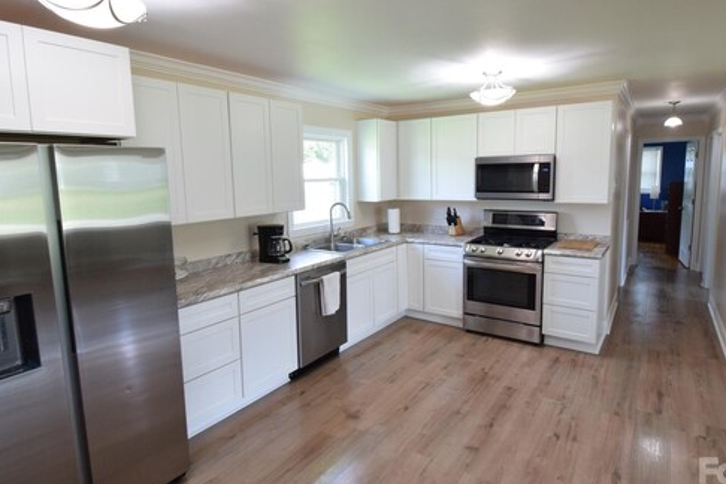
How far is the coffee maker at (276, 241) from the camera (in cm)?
351.4
